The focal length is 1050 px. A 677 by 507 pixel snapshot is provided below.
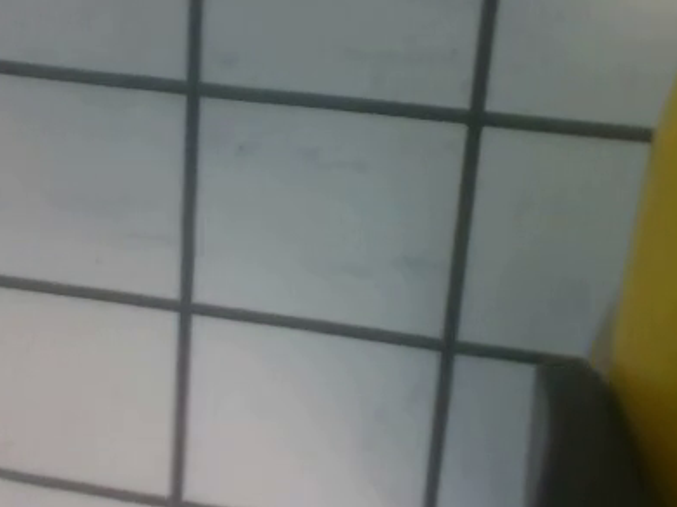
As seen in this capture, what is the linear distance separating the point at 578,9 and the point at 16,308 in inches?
4.47

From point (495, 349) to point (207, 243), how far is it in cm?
5.4

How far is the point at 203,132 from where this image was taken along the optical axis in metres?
0.18

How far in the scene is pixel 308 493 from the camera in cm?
19.5

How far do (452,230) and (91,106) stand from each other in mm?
66

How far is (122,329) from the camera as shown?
0.636 ft

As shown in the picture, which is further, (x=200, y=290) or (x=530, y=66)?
(x=200, y=290)

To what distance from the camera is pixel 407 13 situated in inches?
6.67

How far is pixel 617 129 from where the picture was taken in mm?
165

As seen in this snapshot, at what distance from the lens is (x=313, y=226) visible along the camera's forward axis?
181 mm

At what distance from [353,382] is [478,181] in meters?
0.04

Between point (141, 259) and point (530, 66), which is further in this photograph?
point (141, 259)

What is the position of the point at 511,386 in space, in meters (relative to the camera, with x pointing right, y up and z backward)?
(0.030, -0.023, -0.180)

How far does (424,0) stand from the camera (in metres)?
0.17

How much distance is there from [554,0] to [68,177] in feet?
0.29

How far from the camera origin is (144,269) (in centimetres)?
18.9

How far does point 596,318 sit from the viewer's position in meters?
0.17

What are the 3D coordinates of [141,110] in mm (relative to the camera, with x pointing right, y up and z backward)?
(-34, 25, -182)

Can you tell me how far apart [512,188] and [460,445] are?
0.157ft

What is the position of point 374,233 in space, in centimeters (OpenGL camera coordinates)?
(0.6, 0.3, -18.0)

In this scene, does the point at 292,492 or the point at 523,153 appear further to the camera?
the point at 292,492
